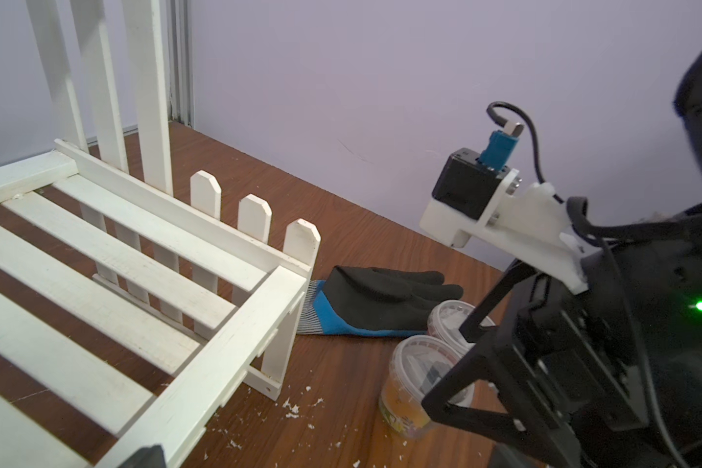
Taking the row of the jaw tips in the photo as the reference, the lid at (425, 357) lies above it.
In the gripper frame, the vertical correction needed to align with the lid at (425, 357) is 10.9 centimeters down.
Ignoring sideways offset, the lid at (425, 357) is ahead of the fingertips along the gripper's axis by 16.3 centimeters.
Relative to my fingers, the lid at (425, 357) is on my right.
